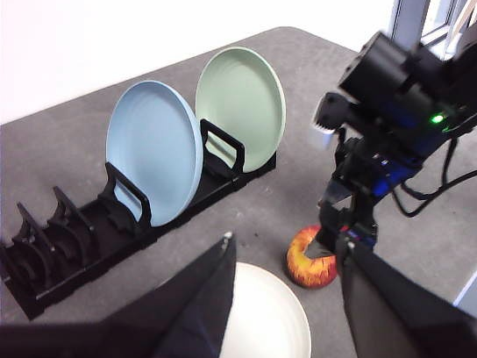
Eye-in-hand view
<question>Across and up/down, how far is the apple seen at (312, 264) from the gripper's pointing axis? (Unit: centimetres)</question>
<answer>Right: 3.1 centimetres, down: 20.7 centimetres.</answer>
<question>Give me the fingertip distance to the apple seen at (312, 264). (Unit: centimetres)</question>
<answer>About 35.9 centimetres.</answer>
